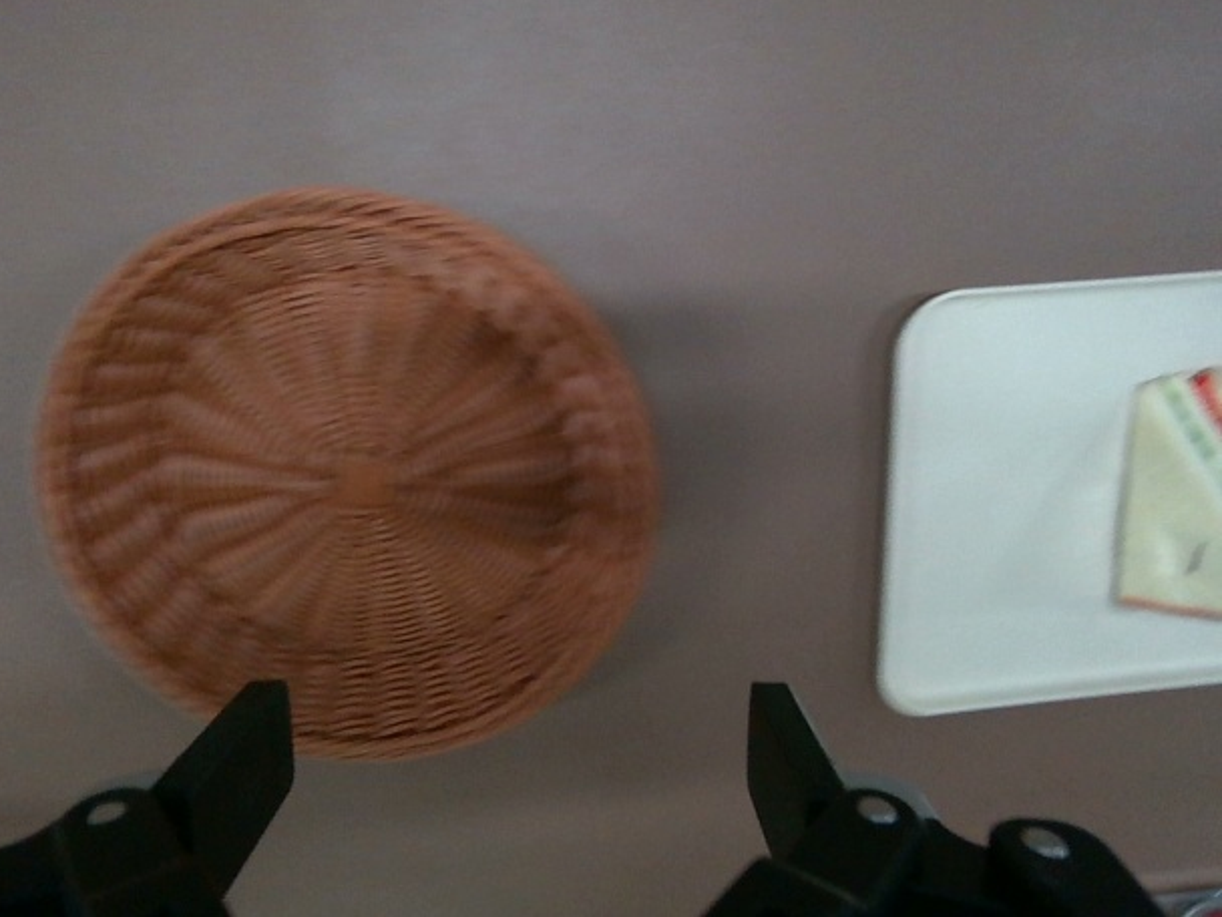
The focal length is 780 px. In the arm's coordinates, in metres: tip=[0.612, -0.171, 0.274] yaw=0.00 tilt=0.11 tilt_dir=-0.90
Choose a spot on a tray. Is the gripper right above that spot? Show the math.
Tray: pixel (999, 495)
Where the gripper would land: (523, 421)
Error right in the image ≈ 0.280 m
Error up in the image ≈ -0.057 m
Image right, in the arm's axes = (cos(yaw), sin(yaw)) = (cos(0.00), sin(0.00)) = (1.000, 0.000)
Image up, in the arm's axes = (-sin(yaw), cos(yaw)) = (0.000, 1.000)
Move = error right * image right + error up * image up = 0.280 * (1.000, 0.000) + (-0.057) * (0.000, 1.000) = (0.280, -0.057) m
New position = tip + move = (0.612, -0.171) + (0.280, -0.057) = (0.892, -0.228) m
Length of the move = sqrt(0.280^2 + (-0.057)^2) = 0.286 m
Lined up (within 0.02 m)? 0.286 >= 0.02, so no
